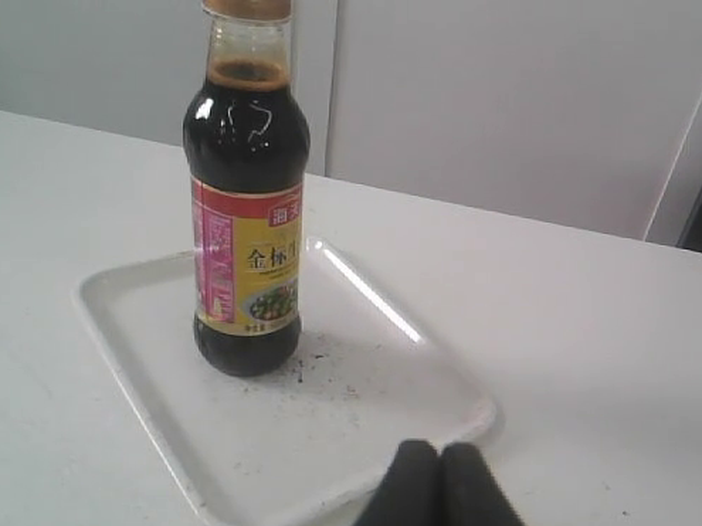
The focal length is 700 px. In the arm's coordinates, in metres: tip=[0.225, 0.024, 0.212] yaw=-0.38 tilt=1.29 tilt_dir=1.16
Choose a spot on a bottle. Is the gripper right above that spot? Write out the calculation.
Bottle: at (246, 228)
Where the gripper would land: below the image
Error right in the image ≈ -0.090 m
Error up in the image ≈ 0.253 m
Image right, in the arm's axes = (cos(yaw), sin(yaw)) = (cos(-0.38), sin(-0.38)) = (0.929, -0.371)
Image up, in the arm's axes = (-sin(yaw), cos(yaw)) = (0.371, 0.929)
Move = error right × image right + error up × image up = -0.090 × (0.929, -0.371) + 0.253 × (0.371, 0.929) = (0.010, 0.268) m
Goal = tip + move = (0.225, 0.024) + (0.010, 0.268) = (0.235, 0.292) m
Length of the move = √(0.010² + 0.268²) = 0.268 m
Lined up (within 0.02 m)? 0.268 ≥ 0.02, so no
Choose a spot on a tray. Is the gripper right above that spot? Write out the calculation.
Tray: at (145, 384)
Where the gripper would land: below the image
Error right in the image ≈ -0.152 m
Error up in the image ≈ 0.240 m
Image right, in the arm's axes = (cos(yaw), sin(yaw)) = (cos(-0.38), sin(-0.38)) = (0.929, -0.371)
Image up, in the arm's axes = (-sin(yaw), cos(yaw)) = (0.371, 0.929)
Move = error right × image right + error up × image up = -0.152 × (0.929, -0.371) + 0.240 × (0.371, 0.929) = (-0.052, 0.279) m
Goal = tip + move = (0.225, 0.024) + (-0.052, 0.279) = (0.173, 0.303) m
Length of the move = √((-0.052)² + 0.279²) = 0.284 m
Lined up (within 0.02 m)? 0.284 ≥ 0.02, so no
